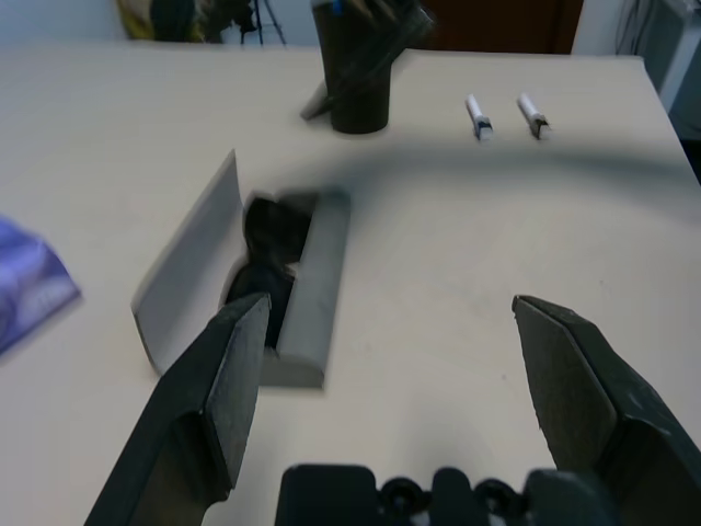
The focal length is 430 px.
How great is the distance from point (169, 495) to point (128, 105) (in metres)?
0.606

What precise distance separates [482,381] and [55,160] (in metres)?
0.465

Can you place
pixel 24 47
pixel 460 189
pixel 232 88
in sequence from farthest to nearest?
pixel 24 47 > pixel 232 88 > pixel 460 189

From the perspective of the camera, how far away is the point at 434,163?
372mm

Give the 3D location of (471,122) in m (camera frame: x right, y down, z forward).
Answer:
(0.120, -0.149, 0.437)

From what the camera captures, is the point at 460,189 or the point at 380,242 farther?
the point at 460,189

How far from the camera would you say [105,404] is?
0.672 feet

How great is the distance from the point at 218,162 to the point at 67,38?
1.382m

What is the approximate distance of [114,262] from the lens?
0.961 ft

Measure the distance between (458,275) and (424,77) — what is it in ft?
1.288

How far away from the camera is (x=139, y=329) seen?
0.192 metres

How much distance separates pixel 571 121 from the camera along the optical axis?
0.420 m

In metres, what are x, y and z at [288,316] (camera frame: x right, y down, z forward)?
(-0.032, 0.023, 0.207)

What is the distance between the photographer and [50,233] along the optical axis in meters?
0.326

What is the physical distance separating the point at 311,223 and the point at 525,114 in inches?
11.58

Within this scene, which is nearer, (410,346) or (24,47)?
(410,346)

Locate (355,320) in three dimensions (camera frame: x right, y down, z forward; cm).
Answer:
(0.1, 2.9, 23.6)

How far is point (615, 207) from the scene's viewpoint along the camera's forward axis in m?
0.302

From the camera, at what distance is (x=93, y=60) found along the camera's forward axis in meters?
0.766

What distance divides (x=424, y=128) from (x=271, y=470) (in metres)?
0.356

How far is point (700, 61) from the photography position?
138.9cm

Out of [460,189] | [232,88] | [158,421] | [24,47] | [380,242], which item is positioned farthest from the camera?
[24,47]

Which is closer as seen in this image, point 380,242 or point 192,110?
point 380,242
